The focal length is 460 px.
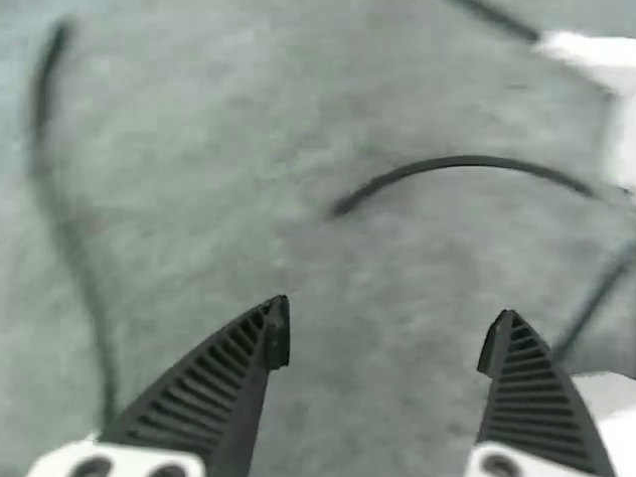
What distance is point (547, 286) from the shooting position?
15.6 centimetres

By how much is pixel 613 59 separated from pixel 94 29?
0.17 metres

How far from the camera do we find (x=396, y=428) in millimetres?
143

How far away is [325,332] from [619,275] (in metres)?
0.11

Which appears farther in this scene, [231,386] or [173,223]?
[173,223]

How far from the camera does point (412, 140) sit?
0.15 metres

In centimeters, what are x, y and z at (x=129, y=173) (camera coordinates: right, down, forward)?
(-5.7, -2.0, 13.9)

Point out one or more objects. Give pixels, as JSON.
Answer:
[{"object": "curved black cable", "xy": [459, 163]}]

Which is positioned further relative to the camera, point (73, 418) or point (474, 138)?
point (474, 138)

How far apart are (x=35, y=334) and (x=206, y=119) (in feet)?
0.26

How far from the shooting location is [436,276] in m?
0.15

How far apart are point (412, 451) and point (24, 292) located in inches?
4.88

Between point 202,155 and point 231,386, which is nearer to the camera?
point 231,386

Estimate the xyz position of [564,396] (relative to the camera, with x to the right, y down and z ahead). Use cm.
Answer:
(4.9, 3.1, 9.2)

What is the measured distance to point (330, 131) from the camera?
151 mm

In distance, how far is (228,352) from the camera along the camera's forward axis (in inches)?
4.16

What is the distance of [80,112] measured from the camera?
13.8cm

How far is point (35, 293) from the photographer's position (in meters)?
0.13
